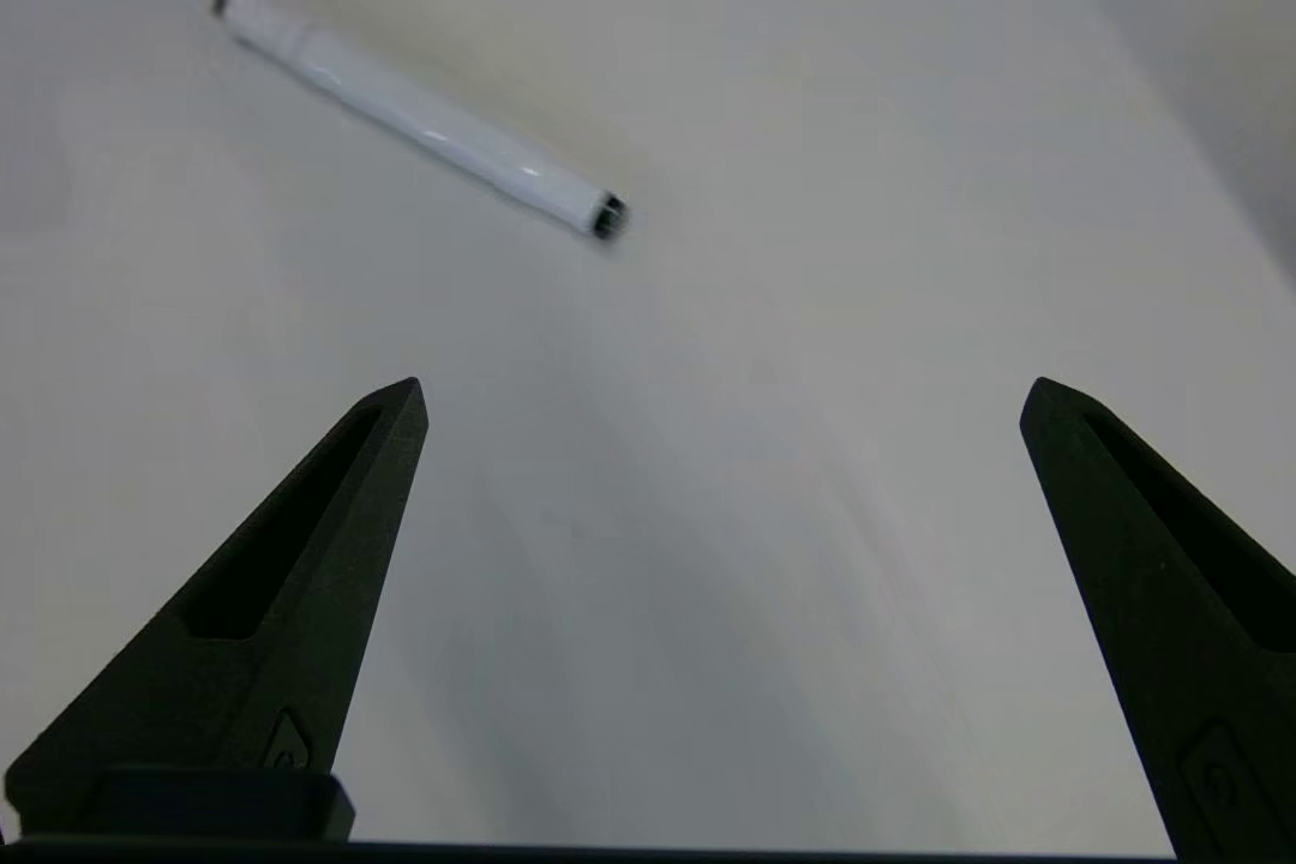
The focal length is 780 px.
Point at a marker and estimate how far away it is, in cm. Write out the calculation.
Pixel: (420, 119)
Opposite edges: (404, 138), (432, 88)
Size in the image = sqrt((432 - 404)**2 + (138 - 88)**2) = 57 px
True size ~ 2.0 cm
Depth = focal length * true size / size in the image = 780 * 2.0 / 57 = 27.4 cm
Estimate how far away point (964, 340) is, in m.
0.252
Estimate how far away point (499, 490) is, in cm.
24.6
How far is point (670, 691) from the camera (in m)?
0.234
